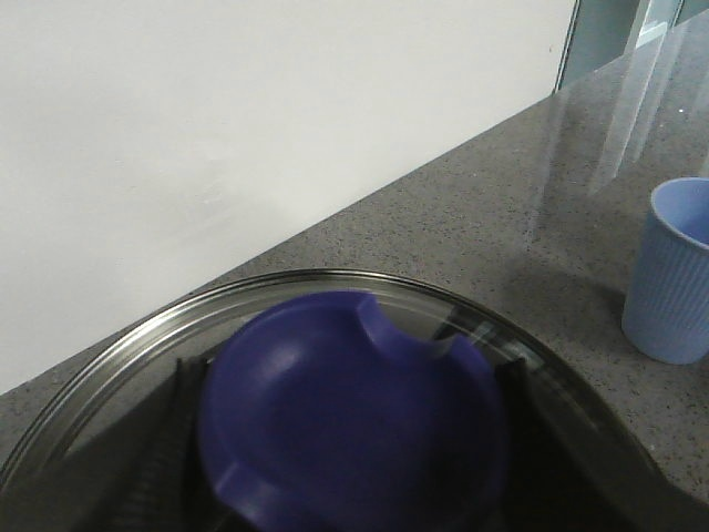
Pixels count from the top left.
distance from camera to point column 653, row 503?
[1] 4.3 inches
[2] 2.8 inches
2

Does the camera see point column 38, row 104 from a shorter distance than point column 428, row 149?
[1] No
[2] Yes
2

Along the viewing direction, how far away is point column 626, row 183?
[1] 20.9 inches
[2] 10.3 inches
1

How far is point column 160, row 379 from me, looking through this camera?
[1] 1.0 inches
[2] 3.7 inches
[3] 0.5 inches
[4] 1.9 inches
2

